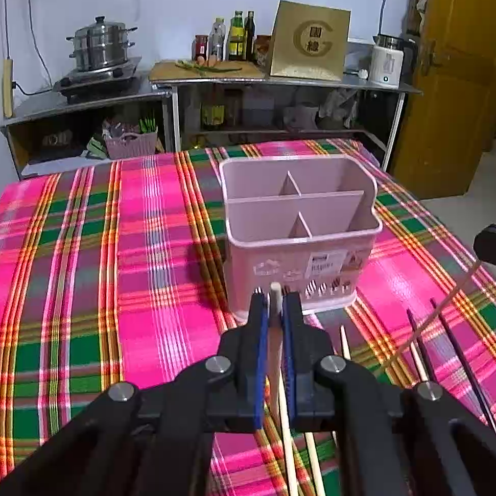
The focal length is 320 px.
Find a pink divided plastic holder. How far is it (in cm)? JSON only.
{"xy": [304, 226], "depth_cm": 29.5}
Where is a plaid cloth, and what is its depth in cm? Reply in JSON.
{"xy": [94, 283], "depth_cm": 33.4}
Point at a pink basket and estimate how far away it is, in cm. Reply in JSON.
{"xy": [134, 145], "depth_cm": 111.8}
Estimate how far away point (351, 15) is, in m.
1.399
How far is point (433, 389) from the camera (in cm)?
6.3
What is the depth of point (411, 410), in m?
0.061
